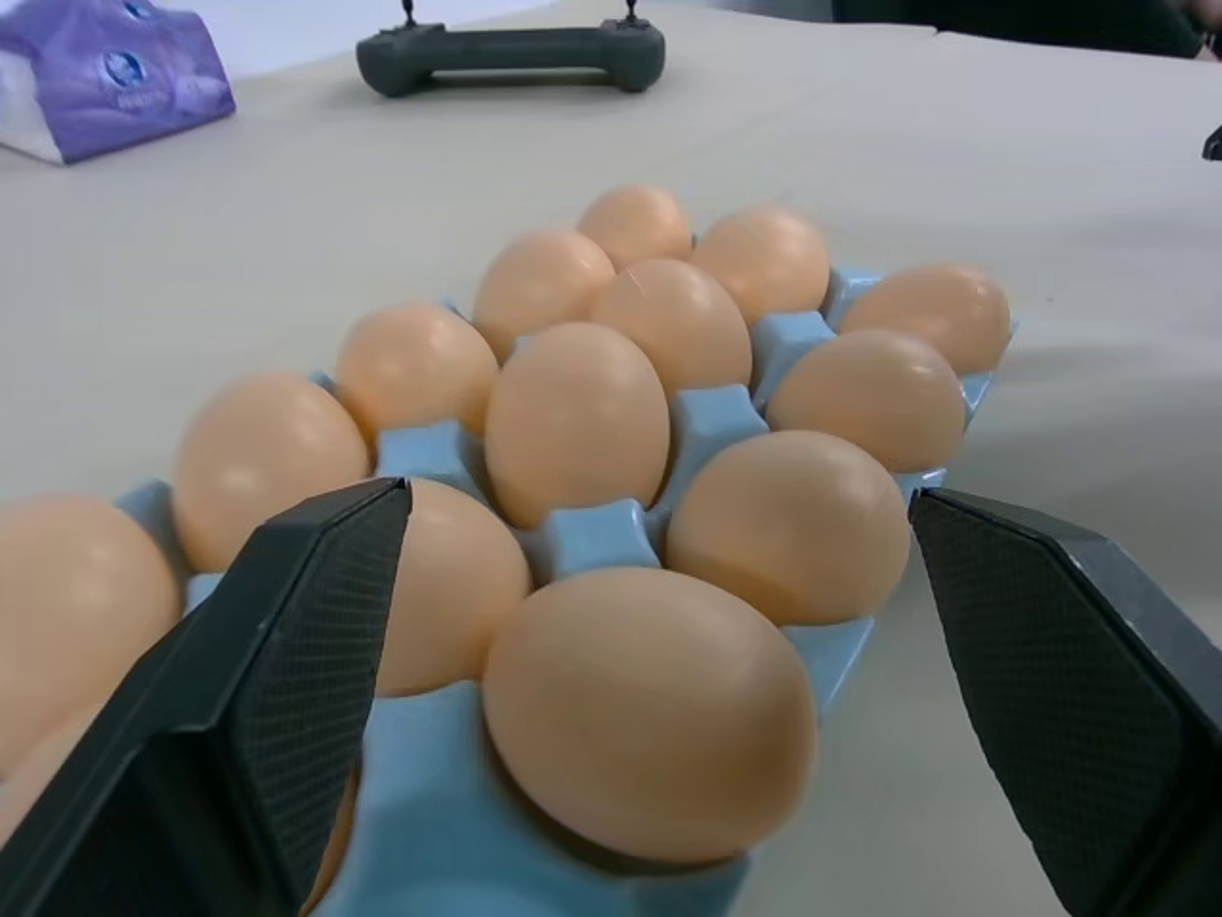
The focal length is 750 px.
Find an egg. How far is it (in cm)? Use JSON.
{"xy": [652, 707], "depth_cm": 9.8}
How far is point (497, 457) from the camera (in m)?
0.16
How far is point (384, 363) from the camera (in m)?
0.17
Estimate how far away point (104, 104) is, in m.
0.43
